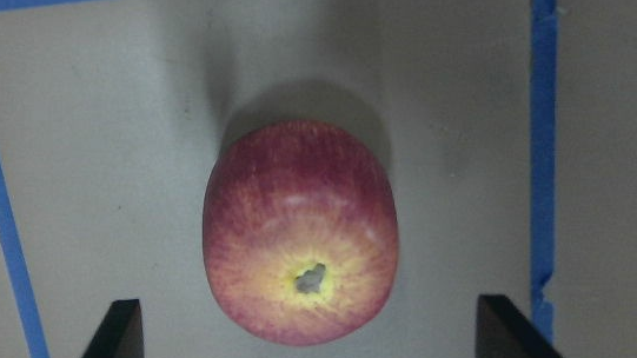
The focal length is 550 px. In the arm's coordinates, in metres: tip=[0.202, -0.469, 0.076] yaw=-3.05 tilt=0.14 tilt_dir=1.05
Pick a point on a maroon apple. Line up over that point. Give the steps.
Maroon apple: pixel (300, 234)
Where the gripper would land: (306, 278)
Offset right in the picture ~ -0.002 m
Offset up in the picture ~ 0.015 m
Picture right, in the arm's axes = (cos(yaw), sin(yaw)) = (cos(-3.05), sin(-3.05)) = (-0.996, -0.091)
Picture up, in the arm's axes = (-sin(yaw), cos(yaw)) = (0.091, -0.996)
Move = offset right * picture right + offset up * picture up = -0.002 * (-0.996, -0.091) + 0.015 * (0.091, -0.996) = (0.003, -0.015) m
New position = tip + move = (0.202, -0.469) + (0.003, -0.015) = (0.205, -0.484) m
Length of the move = sqrt(0.003**2 + (-0.015)**2) = 0.015 m
Lined up before moving (within 0.02 m)? 0.015 < 0.02, so yes
